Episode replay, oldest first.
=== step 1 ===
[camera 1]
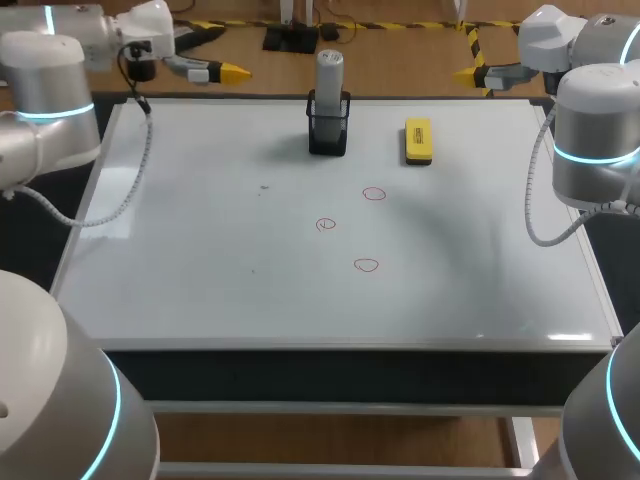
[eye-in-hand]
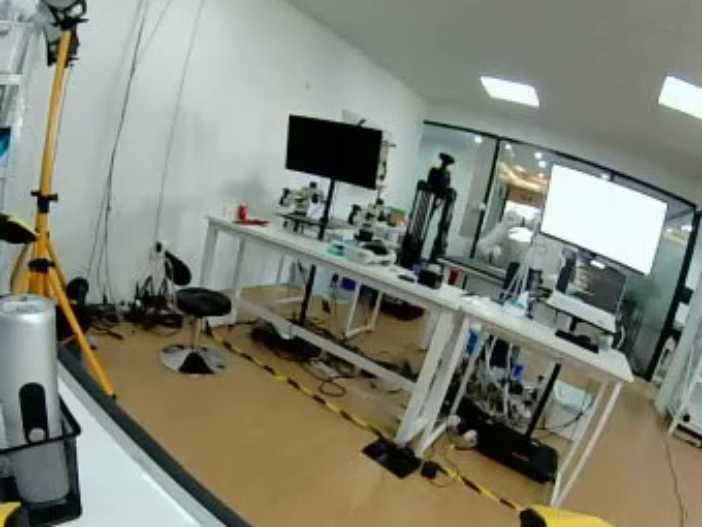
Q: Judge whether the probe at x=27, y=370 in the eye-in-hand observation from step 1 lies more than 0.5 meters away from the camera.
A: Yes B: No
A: B
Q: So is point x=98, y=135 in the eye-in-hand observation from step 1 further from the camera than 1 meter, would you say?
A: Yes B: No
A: A
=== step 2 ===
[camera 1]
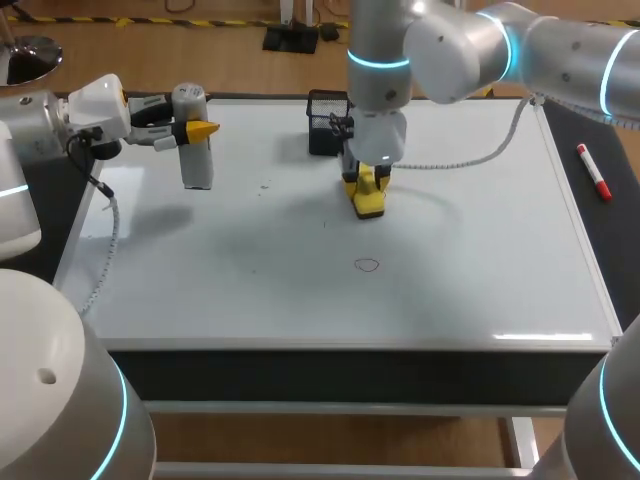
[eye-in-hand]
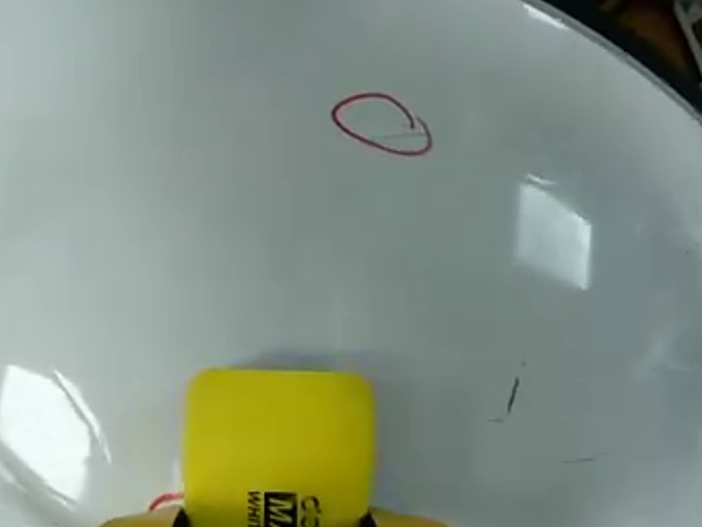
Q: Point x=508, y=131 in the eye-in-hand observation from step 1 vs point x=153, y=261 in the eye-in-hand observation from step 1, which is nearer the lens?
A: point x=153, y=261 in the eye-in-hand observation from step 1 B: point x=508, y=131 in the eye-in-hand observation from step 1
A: A
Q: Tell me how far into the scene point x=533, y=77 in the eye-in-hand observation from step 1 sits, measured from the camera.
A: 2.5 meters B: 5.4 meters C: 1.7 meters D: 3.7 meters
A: D
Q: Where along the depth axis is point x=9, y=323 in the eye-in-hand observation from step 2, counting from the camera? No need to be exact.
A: 0.1 meters
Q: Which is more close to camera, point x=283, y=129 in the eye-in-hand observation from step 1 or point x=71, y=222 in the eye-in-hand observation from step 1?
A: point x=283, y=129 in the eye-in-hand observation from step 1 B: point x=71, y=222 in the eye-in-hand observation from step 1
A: B
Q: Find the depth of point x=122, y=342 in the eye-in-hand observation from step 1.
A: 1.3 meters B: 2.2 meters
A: B
